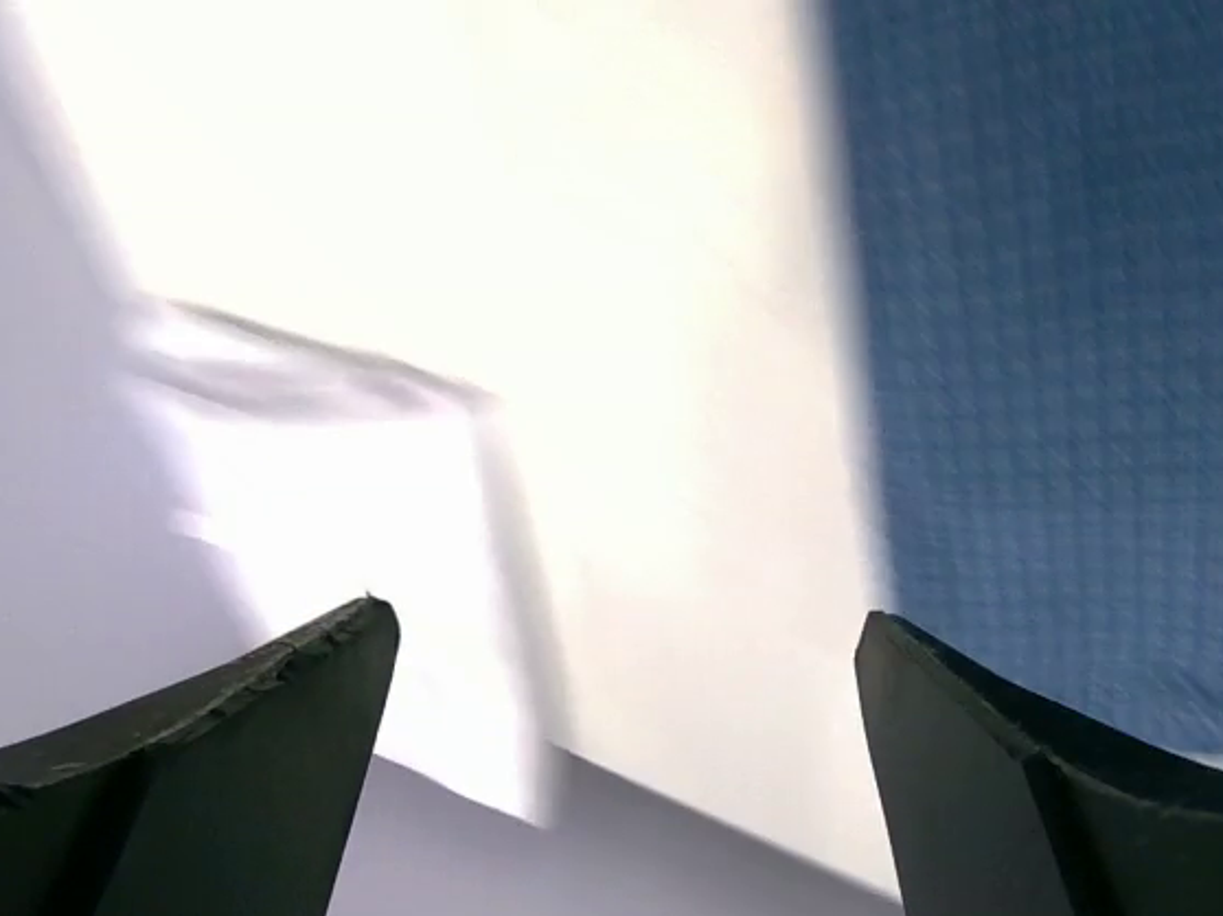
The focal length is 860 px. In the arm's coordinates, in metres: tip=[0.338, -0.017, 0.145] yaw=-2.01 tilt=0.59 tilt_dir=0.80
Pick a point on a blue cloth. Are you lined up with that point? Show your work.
Blue cloth: pixel (1118, 329)
Going straight down, the gripper lands at: (885, 345)
Error right in the image ≈ 0.053 m
Error up in the image ≈ 0.018 m
Image right, in the arm's axes = (cos(yaw), sin(yaw)) = (cos(-2.01), sin(-2.01)) = (-0.425, -0.905)
Image up, in the arm's axes = (-sin(yaw), cos(yaw)) = (0.905, -0.425)
Move = error right * image right + error up * image up = 0.053 * (-0.425, -0.905) + 0.018 * (0.905, -0.425) = (-0.006, -0.056) m
New position = tip + move = (0.338, -0.017) + (-0.006, -0.056) = (0.332, -0.073) m
Length of the move = sqrt((-0.006)^2 + (-0.056)^2) = 0.056 m
Lined up (within 0.02 m)? 0.056 >= 0.02, so no
